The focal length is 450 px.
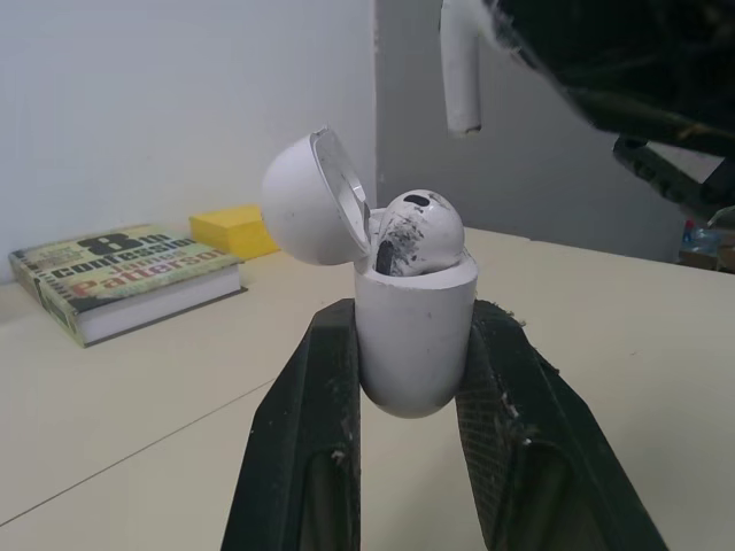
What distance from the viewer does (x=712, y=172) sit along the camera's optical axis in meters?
0.107

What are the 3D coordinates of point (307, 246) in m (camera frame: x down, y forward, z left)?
(-0.005, 0.070, 0.010)

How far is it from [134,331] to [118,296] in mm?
35

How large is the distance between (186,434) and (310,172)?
0.852ft

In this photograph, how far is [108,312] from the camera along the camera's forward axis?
1.278 feet

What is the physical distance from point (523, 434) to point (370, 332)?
28mm

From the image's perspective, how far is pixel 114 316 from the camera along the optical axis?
39.4cm

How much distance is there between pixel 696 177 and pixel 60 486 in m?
0.309

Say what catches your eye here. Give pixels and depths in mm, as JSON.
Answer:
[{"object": "earbud case", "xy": [414, 346], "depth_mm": 72}]

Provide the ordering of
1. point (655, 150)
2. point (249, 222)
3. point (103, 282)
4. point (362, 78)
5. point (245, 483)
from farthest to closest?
point (362, 78)
point (249, 222)
point (103, 282)
point (655, 150)
point (245, 483)

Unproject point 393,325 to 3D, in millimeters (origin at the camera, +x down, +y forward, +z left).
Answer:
(8, 72, -4)

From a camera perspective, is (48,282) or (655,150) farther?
(48,282)

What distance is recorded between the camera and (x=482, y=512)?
70mm

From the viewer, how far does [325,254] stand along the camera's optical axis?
2.79 inches

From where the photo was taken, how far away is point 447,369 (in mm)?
75

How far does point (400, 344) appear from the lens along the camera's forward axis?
73 mm

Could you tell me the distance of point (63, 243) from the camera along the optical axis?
0.541m

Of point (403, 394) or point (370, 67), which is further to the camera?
point (370, 67)
